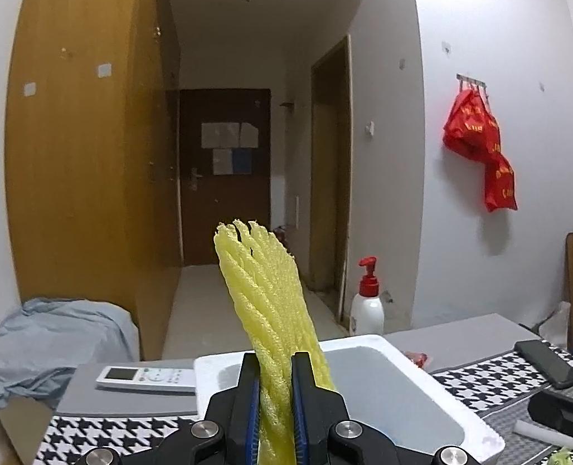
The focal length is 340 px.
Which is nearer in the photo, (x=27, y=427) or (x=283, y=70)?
(x=27, y=427)

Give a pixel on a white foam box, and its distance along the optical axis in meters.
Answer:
(428, 410), 0.206 meters

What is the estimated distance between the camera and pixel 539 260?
5.707ft

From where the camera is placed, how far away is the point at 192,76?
3.582 m

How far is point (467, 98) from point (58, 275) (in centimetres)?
202.3

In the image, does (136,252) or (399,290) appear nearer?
(136,252)

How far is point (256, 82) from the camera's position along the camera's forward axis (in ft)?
12.328

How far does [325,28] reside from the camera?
8.163 ft

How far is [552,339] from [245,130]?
358.1 cm

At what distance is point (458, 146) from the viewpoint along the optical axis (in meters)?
1.399

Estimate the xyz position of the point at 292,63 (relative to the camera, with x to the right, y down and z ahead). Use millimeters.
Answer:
(82, -1860, 3447)

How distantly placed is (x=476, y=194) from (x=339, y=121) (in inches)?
55.43

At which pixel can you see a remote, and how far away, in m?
(147, 378), 0.458 m

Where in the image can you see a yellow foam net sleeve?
(267, 327)

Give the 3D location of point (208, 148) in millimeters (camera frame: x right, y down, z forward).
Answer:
(-878, -965, 3767)

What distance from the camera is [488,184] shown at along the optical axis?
150.3cm

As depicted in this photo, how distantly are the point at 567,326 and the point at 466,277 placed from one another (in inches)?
41.13

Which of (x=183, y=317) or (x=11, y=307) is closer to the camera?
(x=11, y=307)

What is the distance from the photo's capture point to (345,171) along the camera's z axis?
2.399m

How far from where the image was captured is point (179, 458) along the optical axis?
2.23 inches
